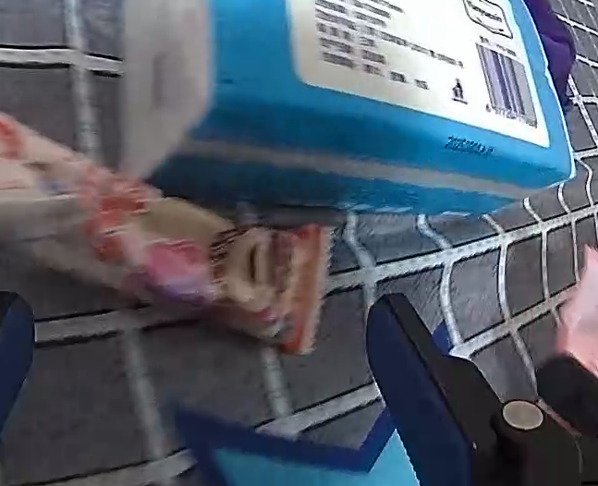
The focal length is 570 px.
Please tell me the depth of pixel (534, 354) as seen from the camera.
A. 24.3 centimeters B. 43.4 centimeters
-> A.
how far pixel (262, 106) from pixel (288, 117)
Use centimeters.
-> 0.8 centimeters
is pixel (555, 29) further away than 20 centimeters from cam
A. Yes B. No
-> A.
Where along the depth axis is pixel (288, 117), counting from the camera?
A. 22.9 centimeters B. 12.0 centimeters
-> B.
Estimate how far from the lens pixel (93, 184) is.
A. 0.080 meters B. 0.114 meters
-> B.
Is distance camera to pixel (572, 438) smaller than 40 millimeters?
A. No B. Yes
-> A.
